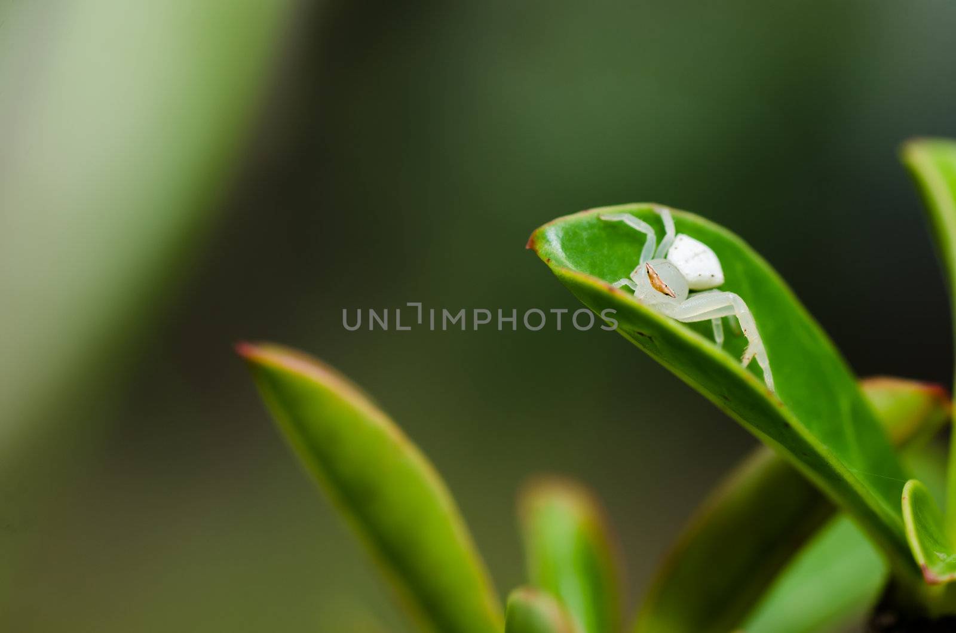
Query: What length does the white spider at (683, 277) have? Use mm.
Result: Roughly 17 mm.
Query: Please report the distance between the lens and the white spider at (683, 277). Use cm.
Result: Roughly 7.7 cm.
